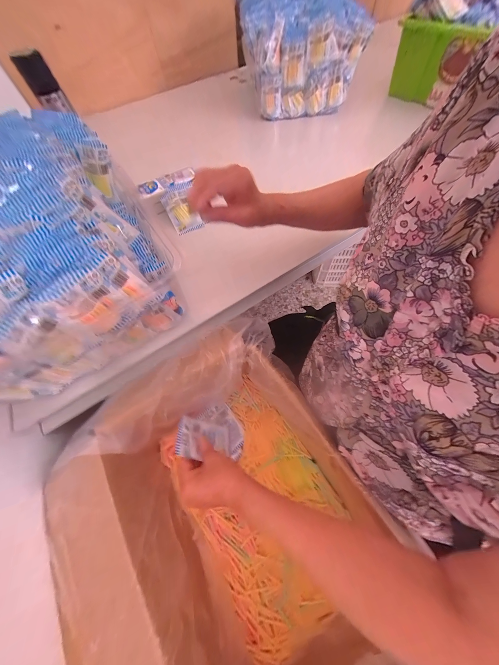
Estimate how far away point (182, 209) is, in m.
0.48
